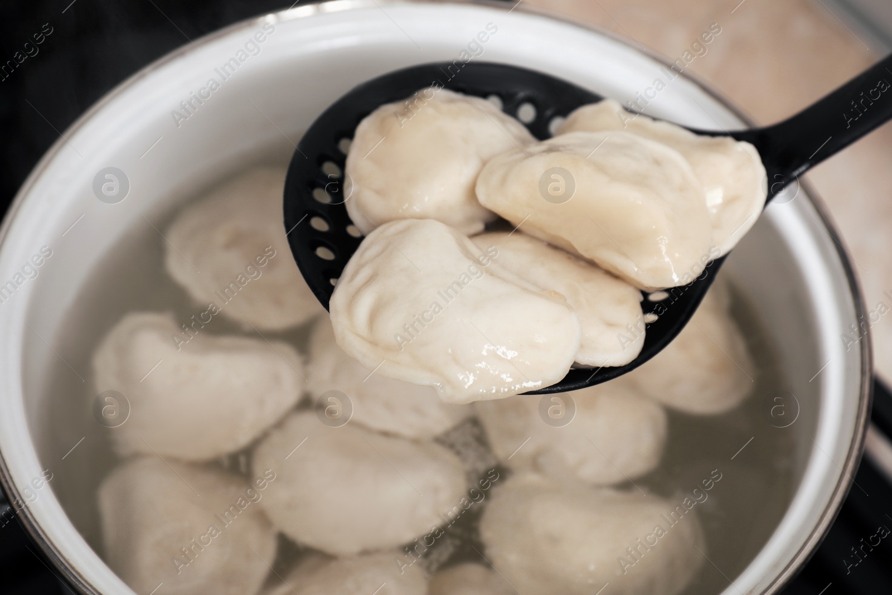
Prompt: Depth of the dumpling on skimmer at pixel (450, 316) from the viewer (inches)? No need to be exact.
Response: 9

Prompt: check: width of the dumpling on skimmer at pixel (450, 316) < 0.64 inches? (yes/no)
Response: No.

